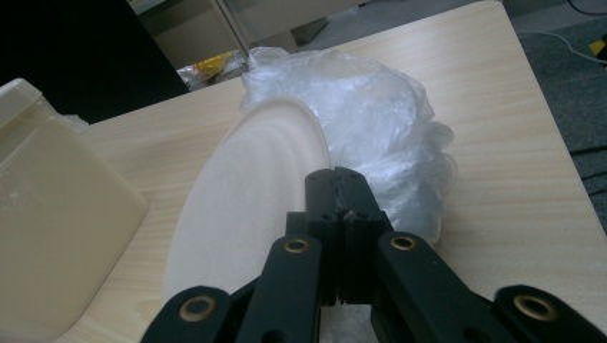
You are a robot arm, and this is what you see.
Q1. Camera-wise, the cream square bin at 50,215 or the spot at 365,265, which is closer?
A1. the spot at 365,265

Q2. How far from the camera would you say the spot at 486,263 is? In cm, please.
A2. The camera is 15 cm from the spot at 486,263.

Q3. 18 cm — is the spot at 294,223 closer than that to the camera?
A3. yep

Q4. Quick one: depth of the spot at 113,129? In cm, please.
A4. It's roughly 56 cm from the lens.

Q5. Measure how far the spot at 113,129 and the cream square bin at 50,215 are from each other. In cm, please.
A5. About 38 cm, straight-line.

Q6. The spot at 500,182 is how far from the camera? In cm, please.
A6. It's roughly 18 cm from the lens.

